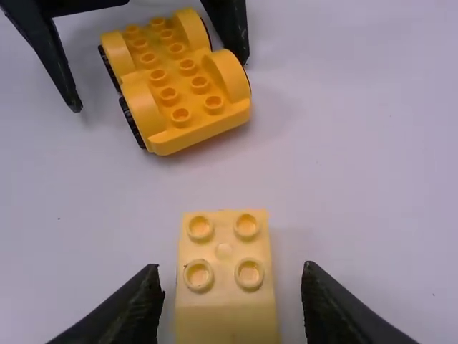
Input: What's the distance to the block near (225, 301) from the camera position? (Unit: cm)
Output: 8.5 cm
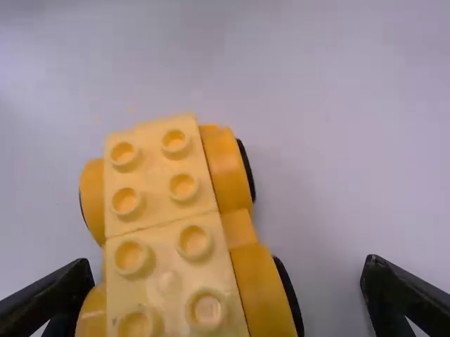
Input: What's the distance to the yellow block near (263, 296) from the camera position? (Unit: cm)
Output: 6.8 cm
